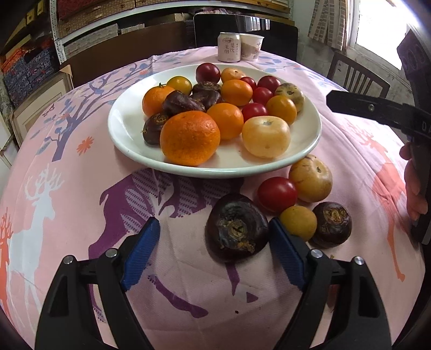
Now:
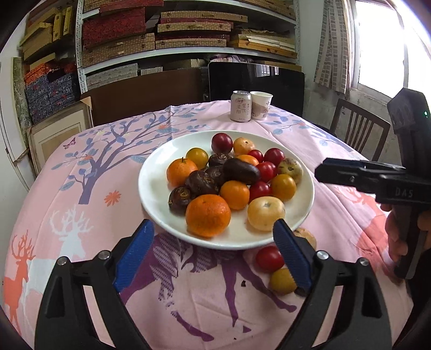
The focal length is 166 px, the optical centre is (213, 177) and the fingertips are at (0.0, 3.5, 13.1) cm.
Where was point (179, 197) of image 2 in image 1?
[154, 123]
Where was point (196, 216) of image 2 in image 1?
[172, 133]
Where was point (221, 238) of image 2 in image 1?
[209, 166]
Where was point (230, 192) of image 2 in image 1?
[219, 115]
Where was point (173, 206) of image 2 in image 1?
[148, 135]
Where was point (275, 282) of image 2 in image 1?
[285, 223]
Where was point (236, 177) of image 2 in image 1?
[225, 100]
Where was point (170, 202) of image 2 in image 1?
[144, 131]
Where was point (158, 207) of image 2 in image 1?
[131, 140]
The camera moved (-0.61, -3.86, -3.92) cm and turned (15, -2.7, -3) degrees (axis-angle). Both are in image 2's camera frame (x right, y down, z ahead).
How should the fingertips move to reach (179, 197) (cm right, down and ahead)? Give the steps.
Same point in image 1: (154, 123)
Lens distortion: too large to triangulate
Estimated depth ≈ 19.5 cm
Right of the camera = (x − centre x) × depth / focal length = (179 − 213) × 19.5 / 166 = -4.0 cm
Down from the camera = (y − centre y) × depth / focal length = (197 − 177) × 19.5 / 166 = 2.3 cm
Offset = (right, down, depth) − fingertips = (-4.0, 2.3, 19.5) − (0.0, 3.5, 13.1) = (-4.0, -1.2, 6.4) cm
Between the fingers? no
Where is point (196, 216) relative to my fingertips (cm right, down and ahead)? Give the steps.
Same point in image 1: (172, 133)
Lens distortion: too large to triangulate
Estimated depth ≈ 15.5 cm
Right of the camera ≈ -1.6 cm
Down from the camera ≈ 3.8 cm
Offset = (right, down, depth) − fingertips = (-1.6, 3.8, 15.5) − (0.0, 3.5, 13.1) = (-1.6, 0.3, 2.4) cm
Between the fingers? no
